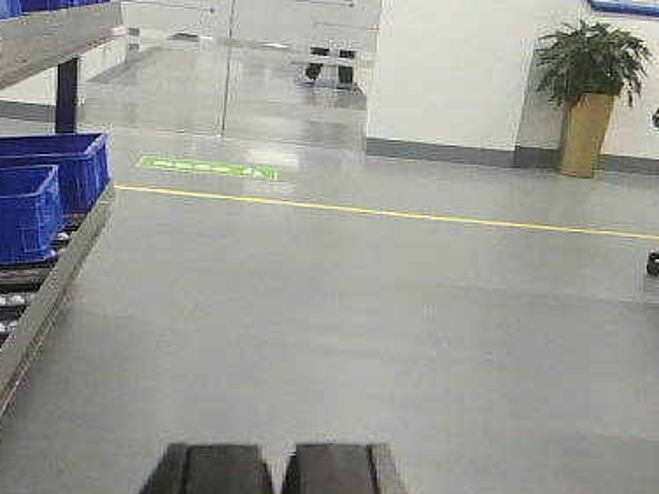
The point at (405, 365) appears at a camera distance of 2.51 m.
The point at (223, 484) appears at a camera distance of 0.10 m.
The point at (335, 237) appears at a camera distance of 3.70 m.
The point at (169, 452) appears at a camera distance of 0.11 m.
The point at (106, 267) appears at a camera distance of 3.01 m.
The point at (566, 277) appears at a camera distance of 3.48 m.
